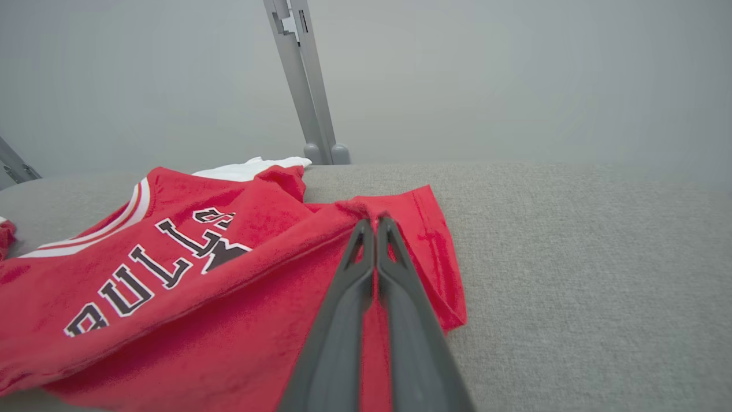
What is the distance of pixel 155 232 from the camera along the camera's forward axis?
0.251 meters

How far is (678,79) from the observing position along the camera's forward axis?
46.9 cm

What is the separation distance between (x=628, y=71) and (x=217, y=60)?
2.522 feet

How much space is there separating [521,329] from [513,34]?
488 mm

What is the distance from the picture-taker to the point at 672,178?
285 mm

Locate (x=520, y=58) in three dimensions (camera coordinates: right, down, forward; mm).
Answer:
(269, -257, 489)

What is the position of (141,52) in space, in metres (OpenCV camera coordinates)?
(-0.474, -0.323, 0.578)

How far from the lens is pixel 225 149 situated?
2.361ft

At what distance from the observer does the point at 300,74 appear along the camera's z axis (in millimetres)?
571

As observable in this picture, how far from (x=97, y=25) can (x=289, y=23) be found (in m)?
0.414

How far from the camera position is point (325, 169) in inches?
14.36

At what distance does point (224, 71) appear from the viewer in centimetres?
58.5

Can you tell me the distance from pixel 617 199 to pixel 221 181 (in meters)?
0.400

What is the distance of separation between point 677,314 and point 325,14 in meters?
0.578

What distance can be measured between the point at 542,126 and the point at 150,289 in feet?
2.182

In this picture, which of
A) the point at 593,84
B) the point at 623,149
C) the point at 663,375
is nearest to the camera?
the point at 663,375

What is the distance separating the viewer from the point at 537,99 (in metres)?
0.531

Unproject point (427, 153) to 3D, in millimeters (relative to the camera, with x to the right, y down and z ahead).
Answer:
(138, -117, 641)

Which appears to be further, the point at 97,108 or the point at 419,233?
the point at 97,108

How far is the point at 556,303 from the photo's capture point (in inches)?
7.48

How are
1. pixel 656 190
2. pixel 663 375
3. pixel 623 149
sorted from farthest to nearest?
pixel 623 149 → pixel 656 190 → pixel 663 375

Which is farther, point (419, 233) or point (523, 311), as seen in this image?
point (419, 233)

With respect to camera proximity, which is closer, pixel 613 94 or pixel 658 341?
pixel 658 341
